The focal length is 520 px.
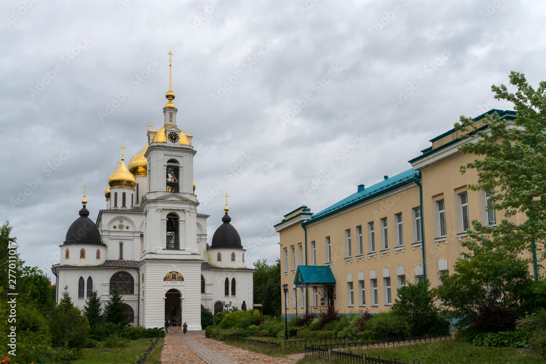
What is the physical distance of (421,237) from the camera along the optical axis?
21.8m

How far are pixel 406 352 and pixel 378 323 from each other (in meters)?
4.27

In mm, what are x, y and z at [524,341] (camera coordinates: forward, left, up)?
(12914, -6248, -3967)

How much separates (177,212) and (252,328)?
2051 cm

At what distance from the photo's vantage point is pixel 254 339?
983 inches

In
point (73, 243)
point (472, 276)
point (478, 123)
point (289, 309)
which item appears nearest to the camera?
point (472, 276)

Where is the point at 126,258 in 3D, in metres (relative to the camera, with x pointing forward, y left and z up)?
(59.03, 16.56, -8.66)

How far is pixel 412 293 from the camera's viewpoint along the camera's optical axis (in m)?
19.2

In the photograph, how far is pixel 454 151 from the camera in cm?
1920

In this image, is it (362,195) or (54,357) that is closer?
(54,357)

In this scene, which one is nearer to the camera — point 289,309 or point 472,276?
point 472,276

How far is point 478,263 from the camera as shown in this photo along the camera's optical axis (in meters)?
14.9

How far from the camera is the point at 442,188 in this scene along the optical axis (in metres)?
20.4

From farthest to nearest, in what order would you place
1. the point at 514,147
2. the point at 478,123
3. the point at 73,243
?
the point at 73,243 → the point at 478,123 → the point at 514,147

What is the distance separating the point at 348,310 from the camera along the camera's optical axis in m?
27.7

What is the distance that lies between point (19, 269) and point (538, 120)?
85.9 feet

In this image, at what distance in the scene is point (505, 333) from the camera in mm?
13711

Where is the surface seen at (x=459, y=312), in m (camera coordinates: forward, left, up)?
(15.77, -5.65, -3.95)

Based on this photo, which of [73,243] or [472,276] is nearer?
[472,276]

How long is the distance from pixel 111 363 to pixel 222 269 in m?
40.9

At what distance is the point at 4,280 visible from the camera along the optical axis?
23609mm

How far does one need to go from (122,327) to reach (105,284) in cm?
1117

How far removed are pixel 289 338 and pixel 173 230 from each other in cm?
2903
